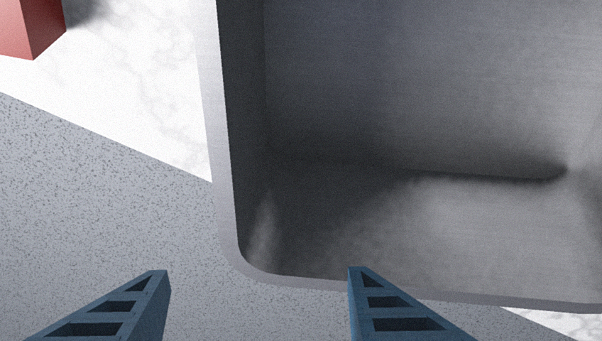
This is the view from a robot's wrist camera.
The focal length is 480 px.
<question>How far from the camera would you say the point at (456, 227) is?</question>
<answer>7.7 inches</answer>
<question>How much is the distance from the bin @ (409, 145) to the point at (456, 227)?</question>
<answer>1.7 inches</answer>
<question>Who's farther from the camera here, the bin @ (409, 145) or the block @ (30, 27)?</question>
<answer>The bin</answer>
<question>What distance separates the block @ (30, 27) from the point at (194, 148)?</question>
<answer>3.4 inches</answer>
